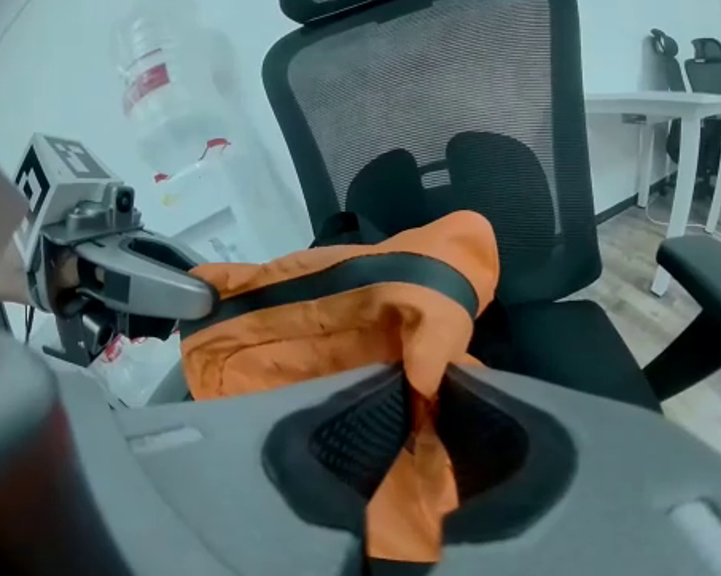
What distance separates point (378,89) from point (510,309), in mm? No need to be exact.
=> 431 mm
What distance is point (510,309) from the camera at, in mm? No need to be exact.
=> 372 mm
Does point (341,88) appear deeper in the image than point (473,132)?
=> yes
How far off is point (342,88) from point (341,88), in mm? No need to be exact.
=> 3 mm
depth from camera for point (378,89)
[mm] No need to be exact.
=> 292 mm
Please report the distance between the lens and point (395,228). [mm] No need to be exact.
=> 366 mm
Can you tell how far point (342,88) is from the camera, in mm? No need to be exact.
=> 316 mm
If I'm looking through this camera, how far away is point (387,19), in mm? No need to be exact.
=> 232 mm
